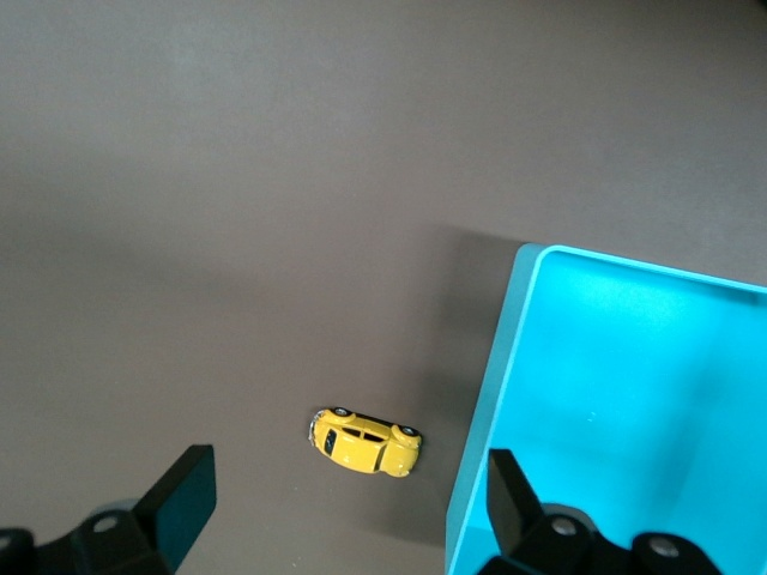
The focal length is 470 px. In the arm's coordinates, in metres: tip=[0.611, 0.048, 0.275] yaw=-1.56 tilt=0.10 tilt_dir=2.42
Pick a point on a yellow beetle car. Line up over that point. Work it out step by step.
Yellow beetle car: pixel (364, 440)
Spot straight below the gripper: (391, 296)
Offset right in the picture ≈ -0.025 m
Offset up in the picture ≈ -0.133 m
Picture right, in the arm's axes = (cos(yaw), sin(yaw)) = (cos(-1.56), sin(-1.56)) = (0.011, -1.000)
Picture up, in the arm's axes = (-sin(yaw), cos(yaw)) = (1.000, 0.011)
Move = offset right × picture right + offset up × picture up = -0.025 × (0.011, -1.000) + (-0.133) × (1.000, 0.011) = (-0.133, 0.024) m
Target = tip + move = (0.611, 0.048) + (-0.133, 0.024) = (0.478, 0.072) m
Distance to move = √((-0.133)² + 0.024²) = 0.135 m
Lined up before the move (within 0.02 m)? 0.135 ≥ 0.02, so no
